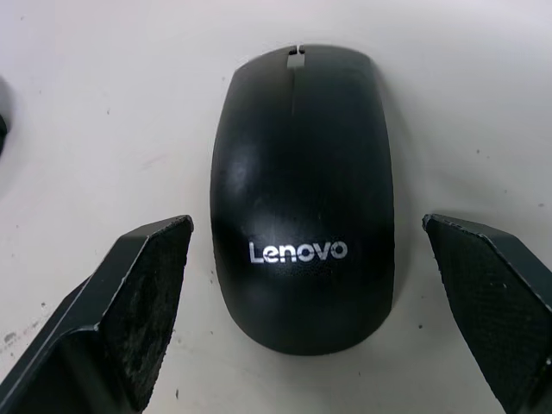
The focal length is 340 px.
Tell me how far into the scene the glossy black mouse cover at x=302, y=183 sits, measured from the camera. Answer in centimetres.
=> 9.2
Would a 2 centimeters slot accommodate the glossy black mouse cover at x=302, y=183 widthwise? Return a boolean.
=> false
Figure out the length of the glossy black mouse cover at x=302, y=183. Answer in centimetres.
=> 10.1
